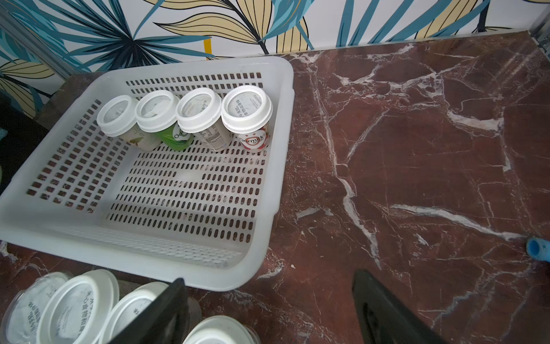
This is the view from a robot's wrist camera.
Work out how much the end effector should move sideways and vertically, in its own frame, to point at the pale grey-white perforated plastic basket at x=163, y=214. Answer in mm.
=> 171 left, 109 down
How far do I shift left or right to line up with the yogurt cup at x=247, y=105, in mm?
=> 35 left
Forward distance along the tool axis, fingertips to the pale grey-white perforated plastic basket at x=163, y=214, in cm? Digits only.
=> 18.0
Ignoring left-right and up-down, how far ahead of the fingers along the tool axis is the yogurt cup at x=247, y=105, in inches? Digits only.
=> 8.7
